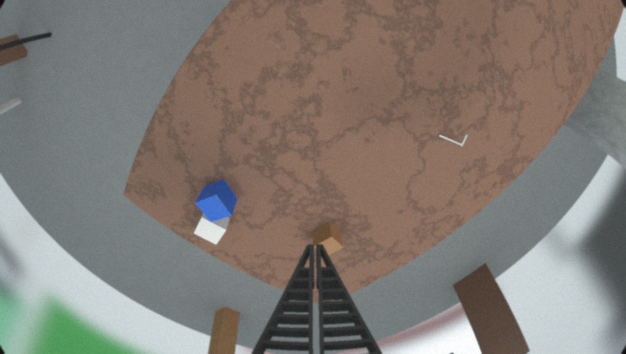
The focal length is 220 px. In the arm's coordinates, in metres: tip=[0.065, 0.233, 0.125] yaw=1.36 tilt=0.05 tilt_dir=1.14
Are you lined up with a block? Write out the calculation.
Block: pixel (328, 237)
Where the gripper would land: (307, 151)
Gap right in the picture: about 0.025 m
Gap up in the picture: about -0.120 m
Picture right, in the arm's axes = (cos(yaw), sin(yaw)) = (cos(1.36), sin(1.36)) = (0.209, 0.978)
Picture up, in the arm's axes = (-sin(yaw), cos(yaw)) = (-0.978, 0.209)
Move = gap right * picture right + gap up * picture up = 0.025 * (0.209, 0.978) + (-0.120) * (-0.978, 0.209) = (0.123, -0.001) m
Goal = tip + move = (0.065, 0.233) + (0.123, -0.001) = (0.188, 0.232) m
Distance to move = sqrt(0.123^2 + (-0.001)^2) = 0.123 m
Lined up (within 0.02 m)? 0.123 >= 0.02, so no
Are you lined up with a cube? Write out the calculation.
Cube: pixel (217, 200)
Where the gripper would land: (307, 151)
Gap right in the picture: about -0.112 m
Gap up in the picture: about -0.043 m
Picture right, in the arm's axes = (cos(yaw), sin(yaw)) = (cos(1.36), sin(1.36)) = (0.209, 0.978)
Picture up, in the arm's axes = (-sin(yaw), cos(yaw)) = (-0.978, 0.209)
Move = gap right * picture right + gap up * picture up = -0.112 * (0.209, 0.978) + (-0.043) * (-0.978, 0.209) = (0.019, -0.119) m
Goal = tip + move = (0.065, 0.233) + (0.019, -0.119) = (0.084, 0.114) m
Distance to move = sqrt(0.019^2 + (-0.119)^2) = 0.121 m
Lined up (within 0.02 m)? 0.121 >= 0.02, so no
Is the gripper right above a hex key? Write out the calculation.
Hex key: pixel (452, 140)
Where the gripper would land: (307, 151)
Gap right in the picture: about 0.198 m
Gap up in the picture: about 0.016 m
Picture right, in the arm's axes = (cos(yaw), sin(yaw)) = (cos(1.36), sin(1.36)) = (0.209, 0.978)
Picture up, in the arm's axes = (-sin(yaw), cos(yaw)) = (-0.978, 0.209)
Move = gap right * picture right + gap up * picture up = 0.198 * (0.209, 0.978) + 0.016 * (-0.978, 0.209) = (0.026, 0.197) m
Goal = tip + move = (0.065, 0.233) + (0.026, 0.197) = (0.091, 0.430) m
Distance to move = sqrt(0.026^2 + 0.197^2) = 0.199 m
Lined up (within 0.02 m)? 0.199 >= 0.02, so no
